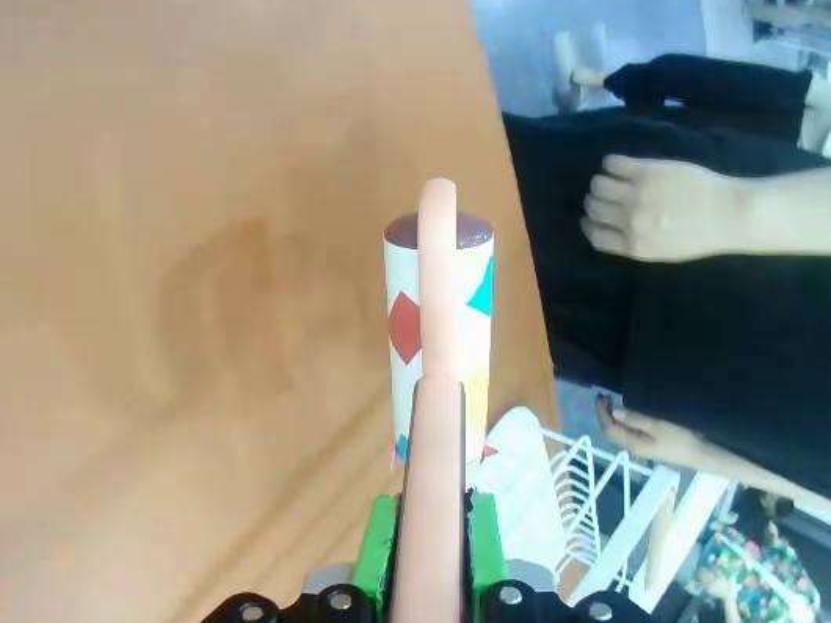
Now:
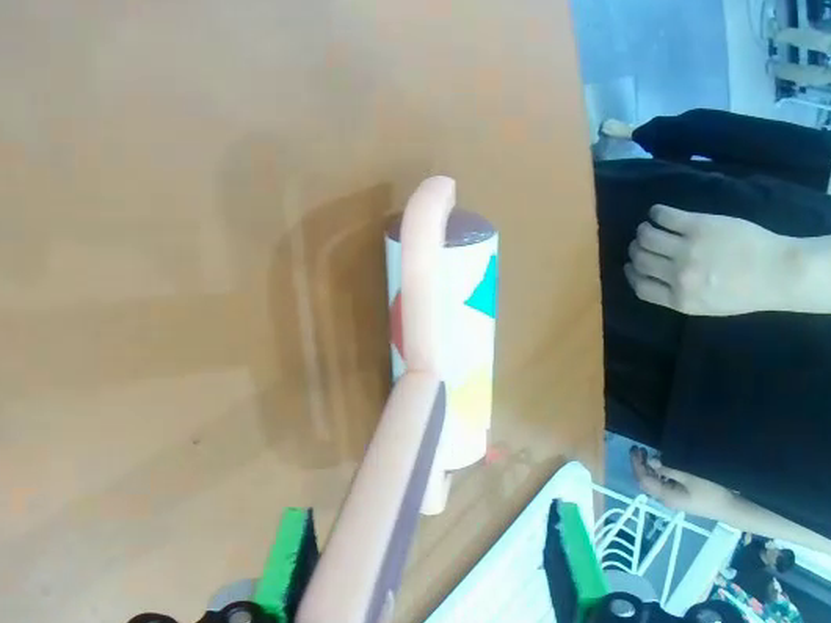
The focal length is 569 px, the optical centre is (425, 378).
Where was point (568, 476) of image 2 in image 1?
[514, 421]
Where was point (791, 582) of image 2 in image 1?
[791, 526]
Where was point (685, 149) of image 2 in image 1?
[657, 95]
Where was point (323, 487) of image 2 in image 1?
[256, 435]
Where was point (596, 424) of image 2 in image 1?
[545, 368]
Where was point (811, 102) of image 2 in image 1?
[791, 44]
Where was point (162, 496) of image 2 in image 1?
[103, 449]
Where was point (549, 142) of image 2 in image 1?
[458, 96]
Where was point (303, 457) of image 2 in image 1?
[232, 407]
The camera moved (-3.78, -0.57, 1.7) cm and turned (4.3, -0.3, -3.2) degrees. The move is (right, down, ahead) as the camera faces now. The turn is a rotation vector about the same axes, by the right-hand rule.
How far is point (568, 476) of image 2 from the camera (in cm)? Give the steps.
Same point in image 1: (514, 421)
Lens distortion: small
With the camera's turn undone = (514, 421) rotated by (-4.3, 0.3, 3.2) degrees = (514, 469)
Shift in x = 514 − 568 = -54 px
Pixels from centre = 514 − 425 = 89 px
Depth = (focal length × move right − pixels from centre × move ahead) / shift = (569 × (-3.78) − 89 × 1.7) / (-54) = (-2150.82 − 151.3) / (-54) = -2302.12 / (-54) = 42.6 cm
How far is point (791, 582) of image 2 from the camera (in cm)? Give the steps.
Same point in image 1: (791, 526)
Lens distortion: too large to triangulate
Estimated depth ≈ 454.2 cm
